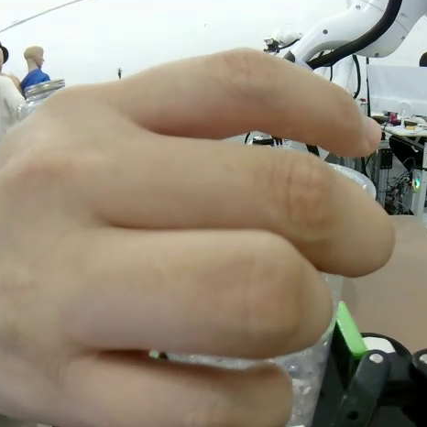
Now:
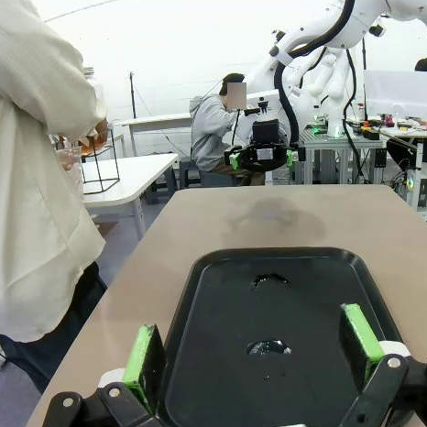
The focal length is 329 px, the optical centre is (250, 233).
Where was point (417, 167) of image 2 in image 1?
[424, 167]
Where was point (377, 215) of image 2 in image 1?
[414, 268]
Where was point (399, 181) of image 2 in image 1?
[404, 181]
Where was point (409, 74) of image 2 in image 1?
[416, 70]
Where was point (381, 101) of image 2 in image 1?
[387, 98]
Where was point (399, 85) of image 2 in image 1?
[405, 81]
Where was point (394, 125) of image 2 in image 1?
[400, 123]
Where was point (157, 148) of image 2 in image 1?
hidden
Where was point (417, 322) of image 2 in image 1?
out of view
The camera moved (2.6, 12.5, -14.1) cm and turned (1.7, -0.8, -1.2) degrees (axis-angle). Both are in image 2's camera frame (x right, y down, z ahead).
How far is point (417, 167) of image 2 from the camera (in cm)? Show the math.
In image 1: (424, 167)
Lens distortion: too large to triangulate
Estimated depth ≈ 240.3 cm
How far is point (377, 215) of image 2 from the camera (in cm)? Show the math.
In image 1: (414, 268)
Lens distortion: too large to triangulate
Estimated depth ≈ 68.5 cm
